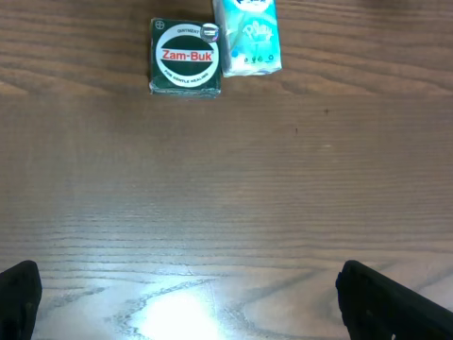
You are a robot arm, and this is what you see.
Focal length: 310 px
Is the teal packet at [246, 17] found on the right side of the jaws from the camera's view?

Yes

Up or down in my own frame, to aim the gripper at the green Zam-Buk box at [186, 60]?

Up

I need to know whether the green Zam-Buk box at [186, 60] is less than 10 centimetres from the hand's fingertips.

No

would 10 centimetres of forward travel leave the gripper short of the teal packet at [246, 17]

Yes

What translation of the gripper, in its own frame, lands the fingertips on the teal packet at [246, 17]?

Right 5.2 centimetres, up 7.5 centimetres, forward 22.8 centimetres

